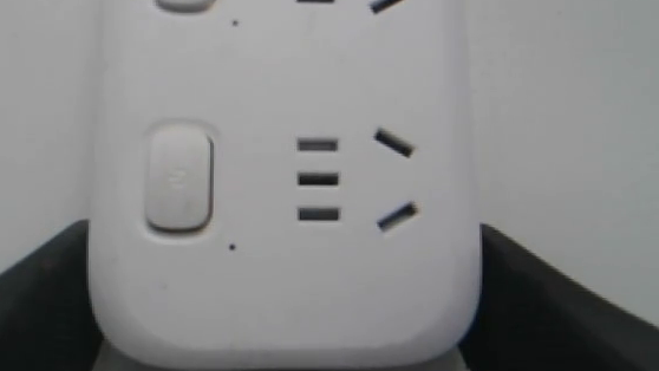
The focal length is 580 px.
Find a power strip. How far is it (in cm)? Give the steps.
Pixel: (285, 217)
Edge pixels: (99, 124), (469, 124)
Size in the image = 469 - 99 = 370 px
Real size: about 6.4 cm
Depth = focal length * real size / size in the image = 580 * 6.4 / 370 = 10.0 cm
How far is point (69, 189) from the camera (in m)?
0.13
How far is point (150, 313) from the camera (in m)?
0.09
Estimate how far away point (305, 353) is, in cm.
8.9
